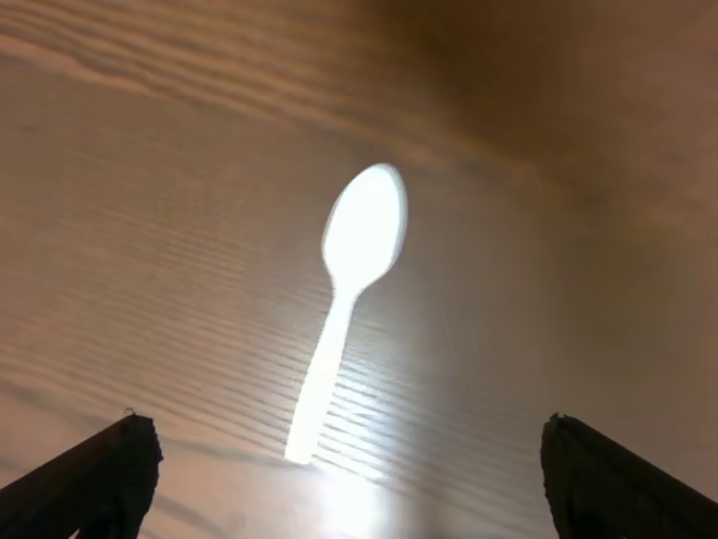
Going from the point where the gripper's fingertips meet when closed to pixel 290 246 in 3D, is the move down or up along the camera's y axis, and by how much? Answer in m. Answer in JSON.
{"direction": "up", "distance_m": 0.046}

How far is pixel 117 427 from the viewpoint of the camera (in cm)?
8.3

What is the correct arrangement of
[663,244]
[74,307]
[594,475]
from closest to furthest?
1. [594,475]
2. [663,244]
3. [74,307]

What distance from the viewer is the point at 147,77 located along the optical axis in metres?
0.25

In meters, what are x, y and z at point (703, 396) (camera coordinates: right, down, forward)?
(0.173, 0.064, 0.247)

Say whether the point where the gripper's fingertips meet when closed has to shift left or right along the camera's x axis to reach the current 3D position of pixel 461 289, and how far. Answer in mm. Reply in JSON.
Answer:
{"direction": "right", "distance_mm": 56}

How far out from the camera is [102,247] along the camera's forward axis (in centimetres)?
26.5

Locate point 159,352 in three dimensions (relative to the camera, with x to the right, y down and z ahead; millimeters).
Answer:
(-113, 47, 272)

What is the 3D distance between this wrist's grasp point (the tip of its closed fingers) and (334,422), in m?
0.18

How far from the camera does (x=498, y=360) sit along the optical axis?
254mm

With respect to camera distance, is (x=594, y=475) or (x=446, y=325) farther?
(x=446, y=325)

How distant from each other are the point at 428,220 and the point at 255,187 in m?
0.09

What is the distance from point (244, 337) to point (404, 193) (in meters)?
0.12

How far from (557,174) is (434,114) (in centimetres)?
6.6

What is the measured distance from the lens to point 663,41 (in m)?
0.22

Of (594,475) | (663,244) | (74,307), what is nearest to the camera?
(594,475)

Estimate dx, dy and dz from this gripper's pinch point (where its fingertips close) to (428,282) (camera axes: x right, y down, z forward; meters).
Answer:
(0.039, -0.027, 0.156)

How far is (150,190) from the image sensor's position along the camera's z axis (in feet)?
0.84

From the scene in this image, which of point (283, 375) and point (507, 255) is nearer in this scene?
point (507, 255)

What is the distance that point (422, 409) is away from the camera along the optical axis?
262 millimetres

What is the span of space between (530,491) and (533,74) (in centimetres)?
21.5

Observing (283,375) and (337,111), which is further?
(283,375)

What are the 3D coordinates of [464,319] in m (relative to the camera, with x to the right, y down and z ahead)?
(0.054, 0.026, 0.252)

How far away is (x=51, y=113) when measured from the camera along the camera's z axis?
25.6cm

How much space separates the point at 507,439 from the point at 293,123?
19.9cm

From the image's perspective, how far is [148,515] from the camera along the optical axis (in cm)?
29.0

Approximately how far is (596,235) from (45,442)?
33.4cm
